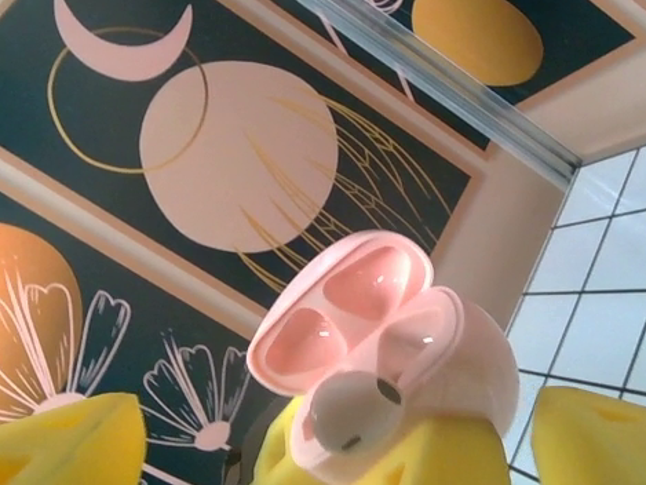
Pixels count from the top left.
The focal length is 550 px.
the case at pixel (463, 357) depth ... 9.4 centimetres
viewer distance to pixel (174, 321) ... 65.1 centimetres
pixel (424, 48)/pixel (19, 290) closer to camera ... pixel (19, 290)
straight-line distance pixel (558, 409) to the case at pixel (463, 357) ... 1.7 centimetres
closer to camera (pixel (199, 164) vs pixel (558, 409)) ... pixel (558, 409)
